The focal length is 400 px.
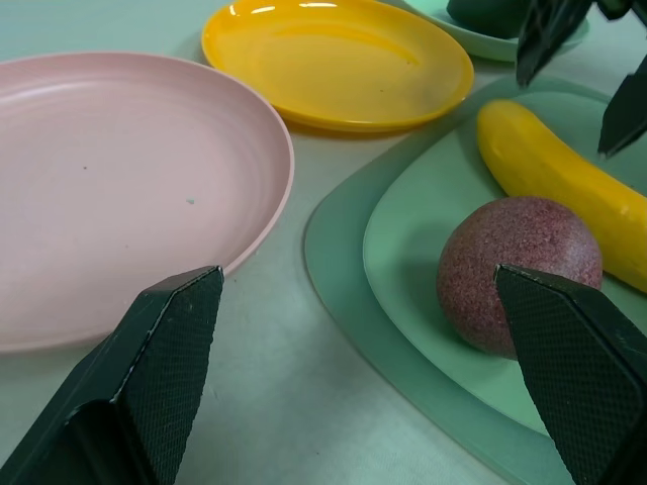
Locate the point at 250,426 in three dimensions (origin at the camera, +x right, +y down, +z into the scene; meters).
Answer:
(-0.025, 0.063, 0.136)

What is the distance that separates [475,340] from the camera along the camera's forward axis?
139 millimetres

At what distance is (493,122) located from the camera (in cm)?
22.9

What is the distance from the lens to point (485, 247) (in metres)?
0.135

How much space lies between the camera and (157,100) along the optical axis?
24.2 centimetres

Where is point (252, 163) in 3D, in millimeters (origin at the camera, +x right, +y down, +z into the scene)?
(-38, -43, 213)

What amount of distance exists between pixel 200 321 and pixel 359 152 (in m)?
0.177

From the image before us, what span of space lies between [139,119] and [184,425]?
20.4 centimetres

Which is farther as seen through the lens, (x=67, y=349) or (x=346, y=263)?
(x=346, y=263)

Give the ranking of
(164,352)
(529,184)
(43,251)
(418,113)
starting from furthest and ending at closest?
(418,113)
(529,184)
(43,251)
(164,352)

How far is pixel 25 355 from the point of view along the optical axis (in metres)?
0.143

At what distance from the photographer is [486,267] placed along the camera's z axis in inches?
5.19

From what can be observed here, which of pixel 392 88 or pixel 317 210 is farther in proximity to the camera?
pixel 392 88

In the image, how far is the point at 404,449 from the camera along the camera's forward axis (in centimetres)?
13.7

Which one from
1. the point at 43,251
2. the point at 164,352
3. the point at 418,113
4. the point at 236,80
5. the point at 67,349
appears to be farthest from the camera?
the point at 418,113

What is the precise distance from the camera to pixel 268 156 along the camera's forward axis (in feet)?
0.692

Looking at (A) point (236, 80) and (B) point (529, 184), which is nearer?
(B) point (529, 184)

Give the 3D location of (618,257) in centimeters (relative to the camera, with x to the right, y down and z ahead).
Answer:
(13.5, 0.6, 18.0)

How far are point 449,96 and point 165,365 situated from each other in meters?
0.268

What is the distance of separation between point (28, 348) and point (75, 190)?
96 millimetres

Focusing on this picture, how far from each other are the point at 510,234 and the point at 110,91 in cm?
23.8

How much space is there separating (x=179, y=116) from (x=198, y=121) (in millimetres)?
12

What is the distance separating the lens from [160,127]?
228mm
